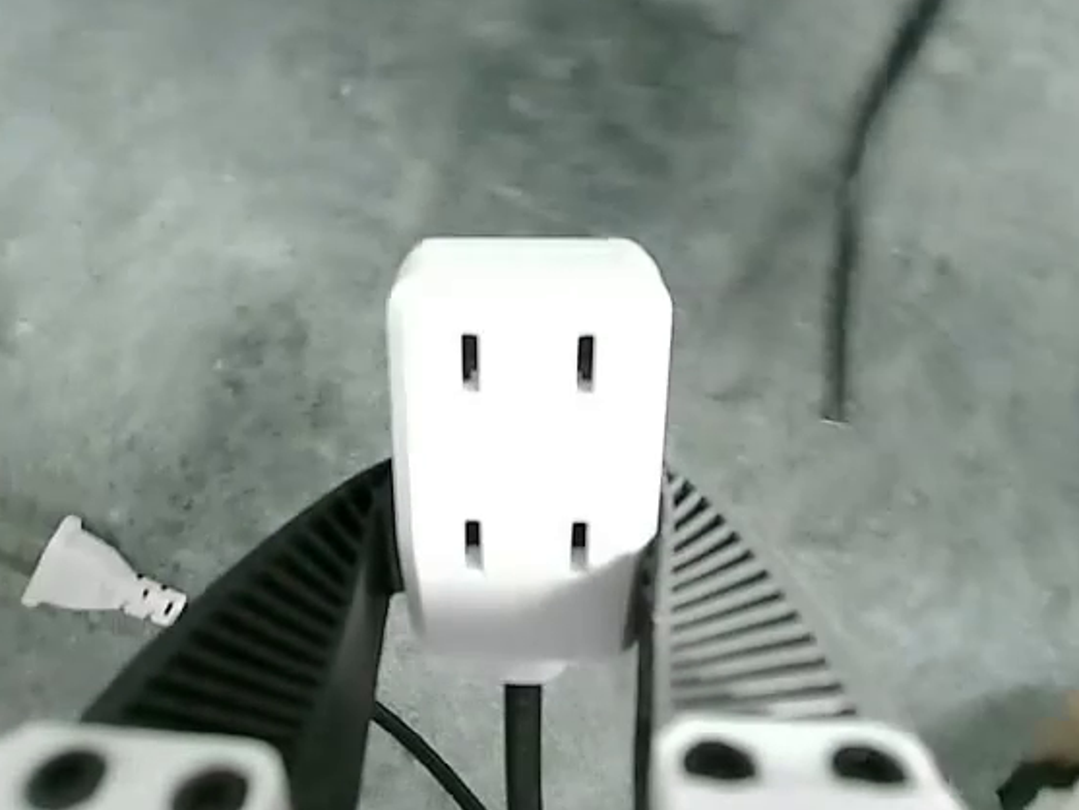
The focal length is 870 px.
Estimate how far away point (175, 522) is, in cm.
23.5
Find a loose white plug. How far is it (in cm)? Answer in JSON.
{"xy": [97, 580], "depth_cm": 24.4}
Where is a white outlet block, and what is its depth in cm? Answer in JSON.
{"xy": [529, 446], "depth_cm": 10.3}
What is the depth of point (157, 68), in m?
0.186
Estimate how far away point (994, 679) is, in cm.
23.9
